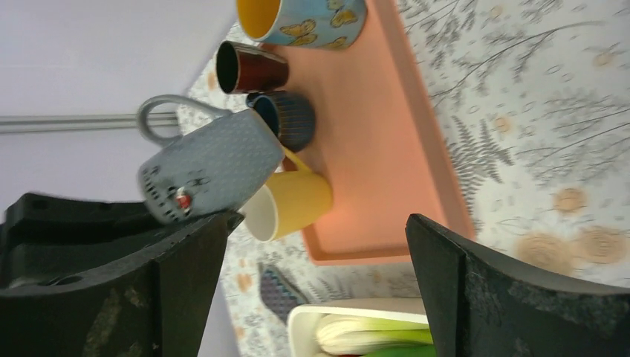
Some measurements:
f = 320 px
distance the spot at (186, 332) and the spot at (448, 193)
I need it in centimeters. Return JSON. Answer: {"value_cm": 26.8}
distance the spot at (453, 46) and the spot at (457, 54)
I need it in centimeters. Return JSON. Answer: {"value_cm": 0.9}
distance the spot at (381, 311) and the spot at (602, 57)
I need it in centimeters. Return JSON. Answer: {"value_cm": 27.3}
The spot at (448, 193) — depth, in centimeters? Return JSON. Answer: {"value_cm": 30.9}
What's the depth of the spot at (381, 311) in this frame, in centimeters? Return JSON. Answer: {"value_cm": 31.7}
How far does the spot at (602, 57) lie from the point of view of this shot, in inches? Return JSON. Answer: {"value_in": 9.0}
